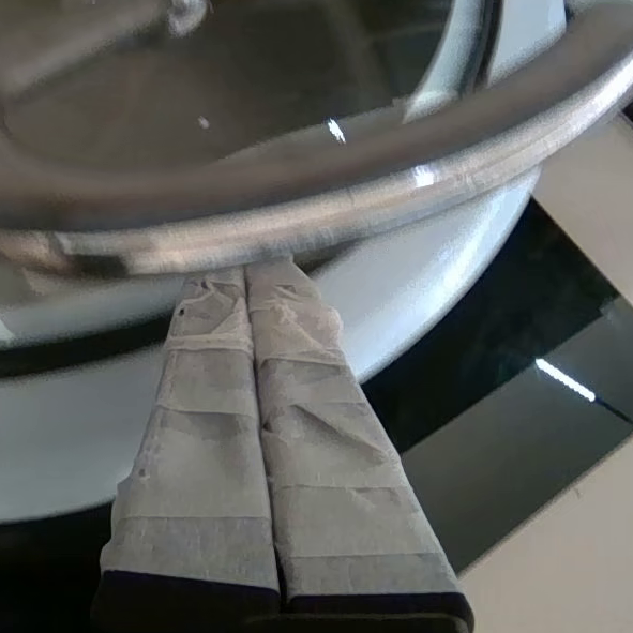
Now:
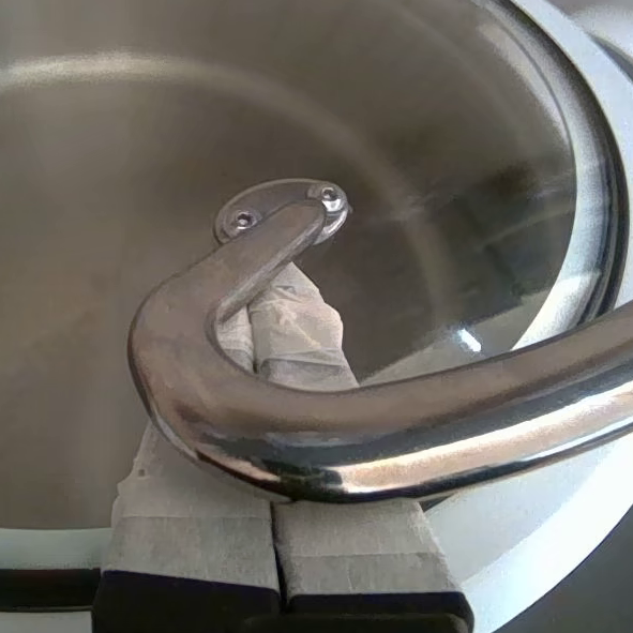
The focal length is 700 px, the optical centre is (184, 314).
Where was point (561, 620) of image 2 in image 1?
[467, 433]
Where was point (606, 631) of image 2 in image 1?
[510, 443]
